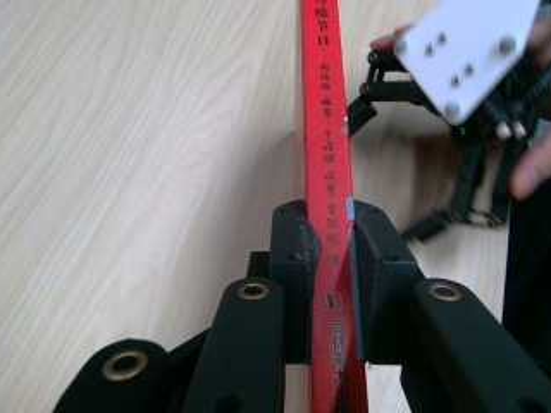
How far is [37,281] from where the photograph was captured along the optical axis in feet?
0.866

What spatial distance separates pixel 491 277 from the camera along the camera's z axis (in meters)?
0.251

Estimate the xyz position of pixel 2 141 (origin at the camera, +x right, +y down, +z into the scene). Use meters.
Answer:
(-0.220, -0.052, 0.311)

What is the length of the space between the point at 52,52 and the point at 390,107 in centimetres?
30.7

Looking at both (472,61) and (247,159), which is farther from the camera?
(247,159)

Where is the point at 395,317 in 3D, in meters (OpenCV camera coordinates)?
(0.026, 0.024, 0.078)

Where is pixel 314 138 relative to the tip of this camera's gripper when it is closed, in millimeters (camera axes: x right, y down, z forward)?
(-4, -27, -7)

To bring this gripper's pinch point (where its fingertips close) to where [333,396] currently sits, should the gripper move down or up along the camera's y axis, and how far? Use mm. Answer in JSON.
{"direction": "down", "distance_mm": 34}

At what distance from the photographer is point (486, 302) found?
0.804ft

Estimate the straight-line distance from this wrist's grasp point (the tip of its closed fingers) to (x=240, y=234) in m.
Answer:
0.165

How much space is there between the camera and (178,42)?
0.348 m

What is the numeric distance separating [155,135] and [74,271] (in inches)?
4.70

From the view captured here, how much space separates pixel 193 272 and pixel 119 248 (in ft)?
0.188

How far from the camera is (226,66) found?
0.335 meters

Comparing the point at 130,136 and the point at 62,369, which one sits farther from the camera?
the point at 130,136

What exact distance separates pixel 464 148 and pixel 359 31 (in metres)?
0.182

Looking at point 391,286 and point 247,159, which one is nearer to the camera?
point 391,286

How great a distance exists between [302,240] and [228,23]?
0.328 meters

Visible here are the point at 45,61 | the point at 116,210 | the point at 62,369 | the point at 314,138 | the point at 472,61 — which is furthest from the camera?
the point at 45,61

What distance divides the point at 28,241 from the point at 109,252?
6.1cm

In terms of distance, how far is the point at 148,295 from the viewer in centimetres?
25.8

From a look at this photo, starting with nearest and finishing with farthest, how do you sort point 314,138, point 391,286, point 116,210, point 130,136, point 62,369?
1. point 391,286
2. point 314,138
3. point 62,369
4. point 116,210
5. point 130,136

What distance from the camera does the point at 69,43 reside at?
35.1 cm

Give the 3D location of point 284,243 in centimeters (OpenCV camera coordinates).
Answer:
(0.2, 0.8, 8.6)

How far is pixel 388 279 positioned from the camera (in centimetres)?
7.6

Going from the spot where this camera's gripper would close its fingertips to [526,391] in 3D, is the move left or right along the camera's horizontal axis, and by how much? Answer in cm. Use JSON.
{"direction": "right", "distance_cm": 1.8}

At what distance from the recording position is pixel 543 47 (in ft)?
0.720
